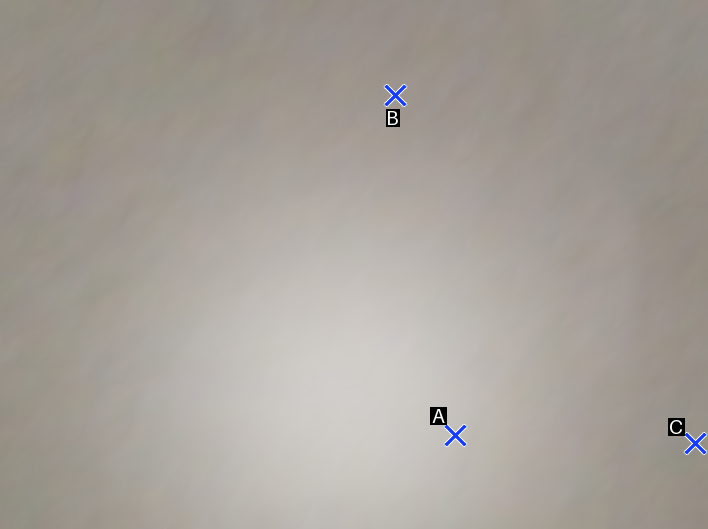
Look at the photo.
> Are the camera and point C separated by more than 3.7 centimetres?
Yes.
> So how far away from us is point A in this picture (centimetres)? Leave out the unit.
5.1
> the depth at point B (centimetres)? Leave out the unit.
5.0
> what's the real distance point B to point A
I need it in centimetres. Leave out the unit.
1.6
